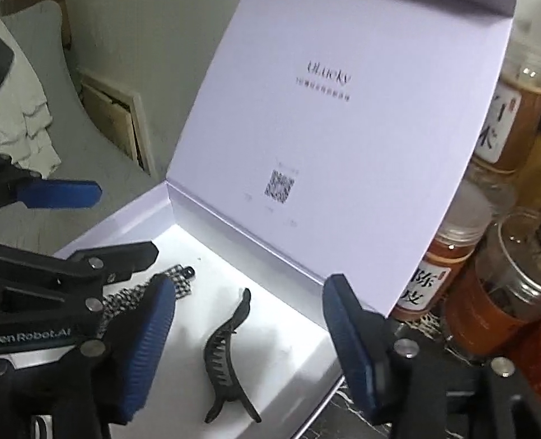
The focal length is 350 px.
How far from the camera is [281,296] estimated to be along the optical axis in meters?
0.284

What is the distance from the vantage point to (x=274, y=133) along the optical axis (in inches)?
9.87

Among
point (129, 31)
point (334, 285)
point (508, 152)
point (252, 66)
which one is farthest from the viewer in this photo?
point (129, 31)

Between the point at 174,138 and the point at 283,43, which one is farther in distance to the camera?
the point at 174,138

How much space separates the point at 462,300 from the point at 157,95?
0.700 m

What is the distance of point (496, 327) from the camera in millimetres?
210

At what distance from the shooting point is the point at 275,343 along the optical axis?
0.860 feet

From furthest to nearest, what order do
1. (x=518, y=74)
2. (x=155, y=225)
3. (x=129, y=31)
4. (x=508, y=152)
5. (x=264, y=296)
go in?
1. (x=129, y=31)
2. (x=155, y=225)
3. (x=264, y=296)
4. (x=508, y=152)
5. (x=518, y=74)

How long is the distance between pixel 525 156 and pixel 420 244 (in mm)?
127

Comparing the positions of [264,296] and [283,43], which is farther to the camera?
[264,296]

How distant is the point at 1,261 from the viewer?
0.344 feet

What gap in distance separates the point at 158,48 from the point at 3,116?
0.417 m

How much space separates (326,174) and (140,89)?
0.668m

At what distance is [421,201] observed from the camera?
7.92 inches

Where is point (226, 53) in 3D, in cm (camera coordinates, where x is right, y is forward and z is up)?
(-3.7, 27.0, 14.2)

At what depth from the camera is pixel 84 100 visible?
922 mm

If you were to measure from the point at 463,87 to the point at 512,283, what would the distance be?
0.441ft

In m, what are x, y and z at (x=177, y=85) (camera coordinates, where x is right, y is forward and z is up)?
(-0.183, 0.627, 0.264)

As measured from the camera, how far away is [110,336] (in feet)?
0.281

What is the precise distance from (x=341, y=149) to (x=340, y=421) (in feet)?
0.648

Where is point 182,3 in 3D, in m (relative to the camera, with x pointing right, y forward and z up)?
(-0.146, 0.486, 0.365)

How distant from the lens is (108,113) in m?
0.850

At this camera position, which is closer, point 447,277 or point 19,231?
point 447,277
